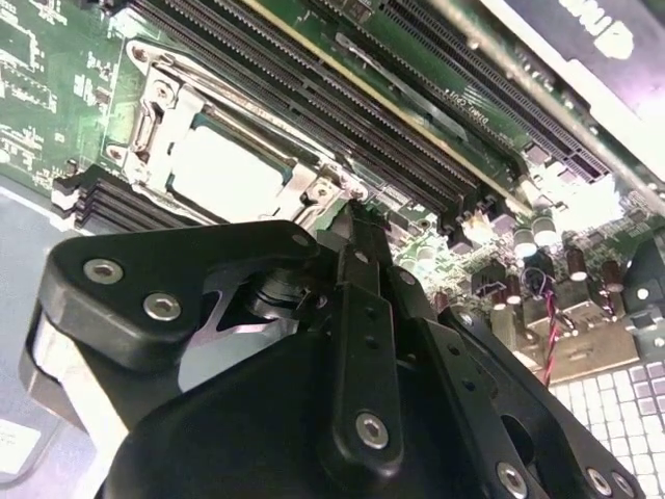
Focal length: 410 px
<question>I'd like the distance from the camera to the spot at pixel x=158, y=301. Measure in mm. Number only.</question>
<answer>73</answer>
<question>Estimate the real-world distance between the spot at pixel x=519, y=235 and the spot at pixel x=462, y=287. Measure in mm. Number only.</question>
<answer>44</answer>
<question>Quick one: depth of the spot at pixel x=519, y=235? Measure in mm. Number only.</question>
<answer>166</answer>
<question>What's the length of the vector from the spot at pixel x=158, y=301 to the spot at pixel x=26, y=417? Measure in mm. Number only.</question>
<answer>155</answer>
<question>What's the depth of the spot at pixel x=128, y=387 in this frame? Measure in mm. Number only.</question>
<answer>67</answer>
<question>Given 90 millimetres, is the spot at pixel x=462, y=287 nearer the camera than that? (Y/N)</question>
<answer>N</answer>
